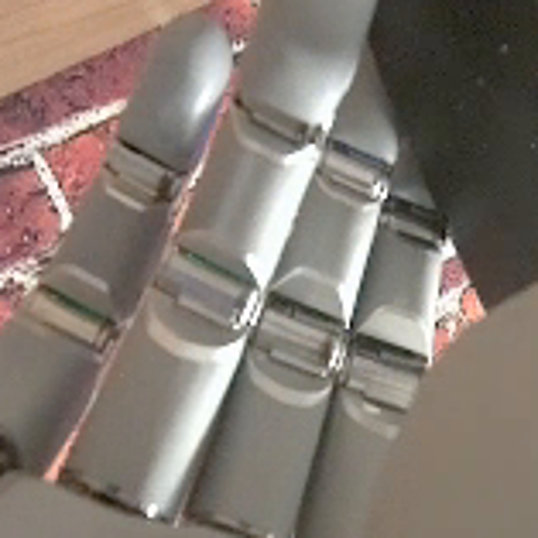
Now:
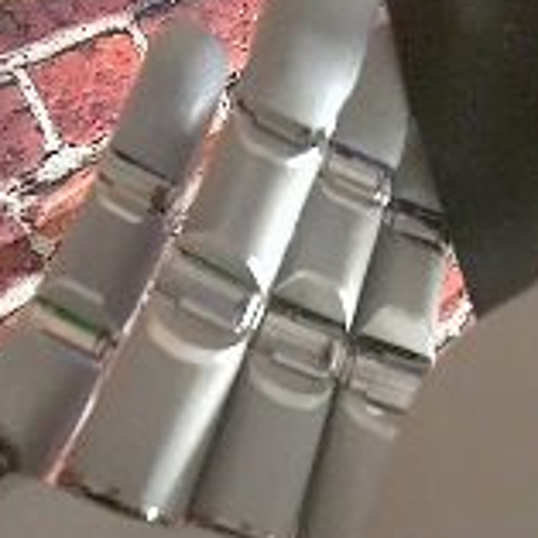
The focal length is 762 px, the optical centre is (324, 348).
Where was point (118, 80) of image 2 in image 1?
hidden
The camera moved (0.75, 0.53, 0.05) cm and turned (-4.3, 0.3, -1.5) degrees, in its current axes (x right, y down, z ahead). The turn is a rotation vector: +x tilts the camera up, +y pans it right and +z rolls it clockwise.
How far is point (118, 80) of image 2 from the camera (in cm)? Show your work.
Same point in image 1: hidden, so can't triangulate
Depth ≈ 55.7 cm
